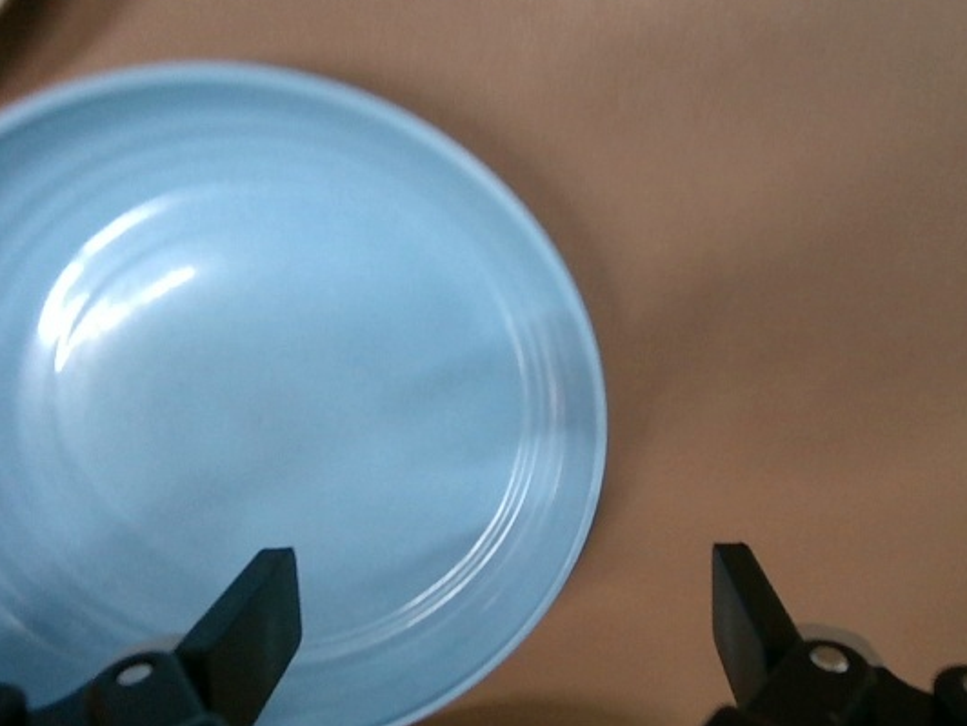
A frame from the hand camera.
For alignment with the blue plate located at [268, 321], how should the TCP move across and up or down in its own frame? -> Left by 72 millimetres and up by 47 millimetres.
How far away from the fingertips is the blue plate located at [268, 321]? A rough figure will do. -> Approx. 97 millimetres.
